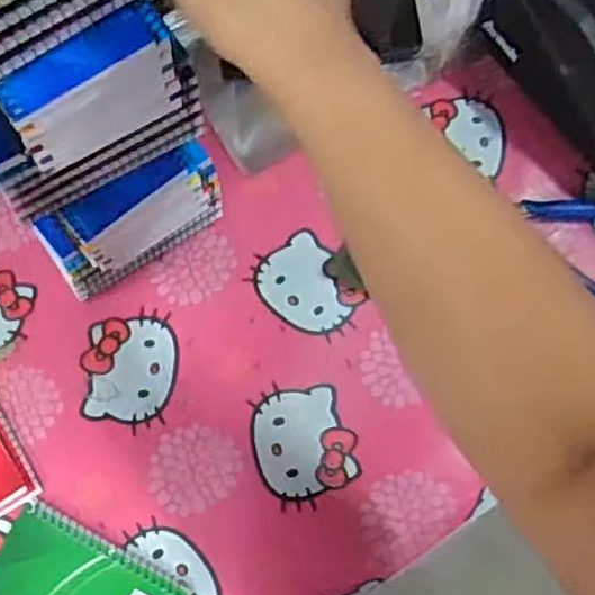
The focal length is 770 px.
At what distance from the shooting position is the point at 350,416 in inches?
21.84

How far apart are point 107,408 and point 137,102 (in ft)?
0.759

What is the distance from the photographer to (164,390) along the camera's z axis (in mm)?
558

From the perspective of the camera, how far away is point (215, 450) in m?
0.541

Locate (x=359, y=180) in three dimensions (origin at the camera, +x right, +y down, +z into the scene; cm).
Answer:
(2.6, -5.1, 35.7)

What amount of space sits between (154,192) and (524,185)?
0.298 meters

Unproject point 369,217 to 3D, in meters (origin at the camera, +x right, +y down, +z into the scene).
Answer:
(0.031, -0.035, 0.361)

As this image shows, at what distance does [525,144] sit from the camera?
0.636 metres

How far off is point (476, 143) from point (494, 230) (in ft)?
1.060

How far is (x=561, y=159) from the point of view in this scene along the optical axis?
2.046 ft

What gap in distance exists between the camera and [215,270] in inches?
23.50

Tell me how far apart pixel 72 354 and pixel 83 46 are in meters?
0.247

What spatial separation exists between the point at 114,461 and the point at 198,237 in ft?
0.614

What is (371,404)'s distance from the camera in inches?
21.93

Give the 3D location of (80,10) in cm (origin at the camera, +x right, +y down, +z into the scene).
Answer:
(-10.6, -13.6, 37.9)

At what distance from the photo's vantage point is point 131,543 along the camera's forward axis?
1.681 ft

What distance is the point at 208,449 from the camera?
541 millimetres

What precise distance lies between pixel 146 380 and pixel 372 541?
20.0cm
